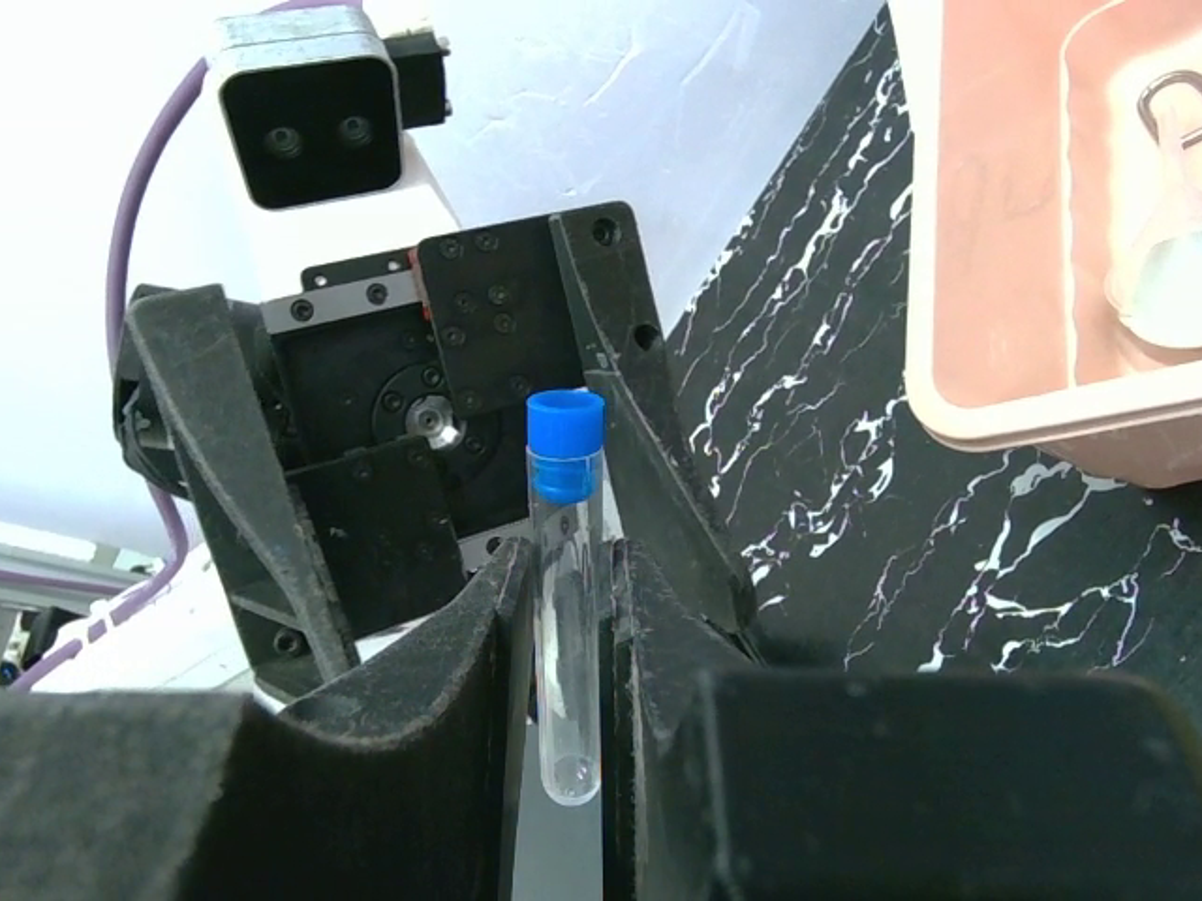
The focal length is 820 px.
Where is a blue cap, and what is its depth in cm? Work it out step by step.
Position in the image: (562, 412)
Endpoints: (565, 391), (565, 502)
Apparent size = 502 - 391 = 111 px
Physical size ≈ 1.8 cm
Depth = focal length * physical size / apparent size = 820 * 1.8 / 111 = 13.3 cm
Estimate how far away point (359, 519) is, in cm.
20.6
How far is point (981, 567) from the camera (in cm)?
41.7
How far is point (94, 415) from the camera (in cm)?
62.3
